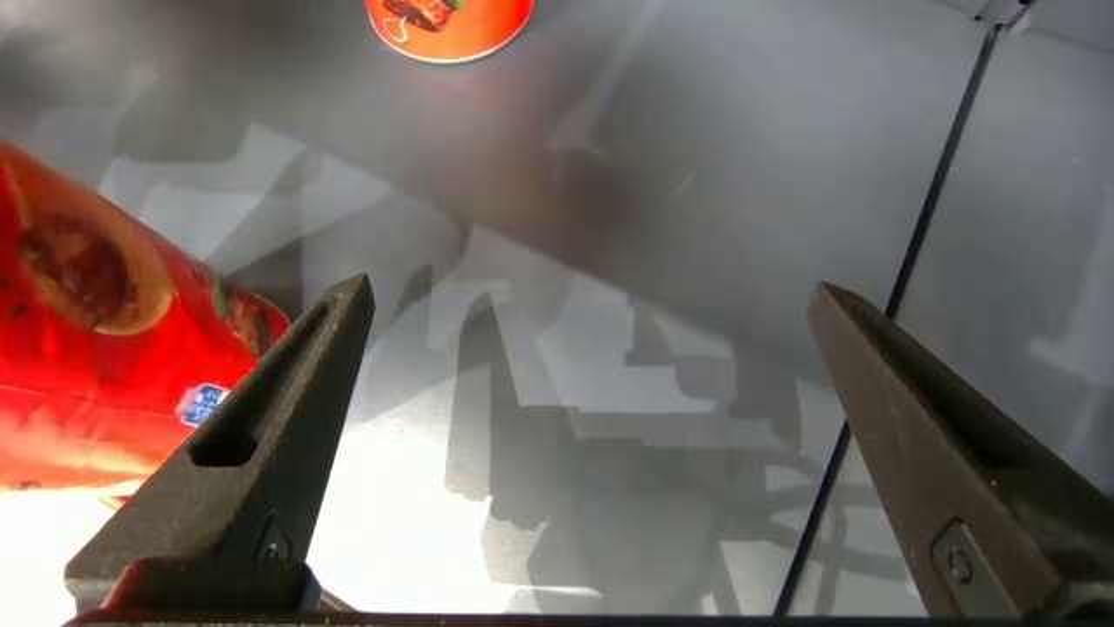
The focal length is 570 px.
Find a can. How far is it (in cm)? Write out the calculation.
Pixel: (442, 32)
Opposite edges: (376, 32), (517, 32)
Size in pixels = 517 - 376 = 141 px
Real size ≈ 5.7 cm
Depth = focal length × real size / size in pixels = 570 × 5.7 / 141 = 23.0 cm
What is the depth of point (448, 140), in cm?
21.3
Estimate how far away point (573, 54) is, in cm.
21.9
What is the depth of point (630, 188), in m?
0.20
